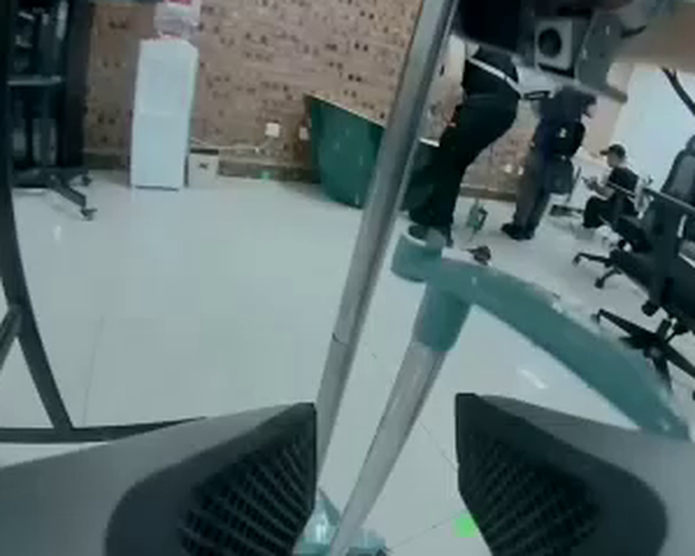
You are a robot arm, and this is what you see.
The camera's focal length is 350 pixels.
Is the separation between the surface at (649, 152) and the camera under 2 metres? (yes/no)

No

I'd like to know which is nearer the camera: the surface at (405, 3) or the surface at (101, 108).

The surface at (101, 108)

At what distance from the camera does the surface at (273, 87) appear? (in meters)

2.18 metres

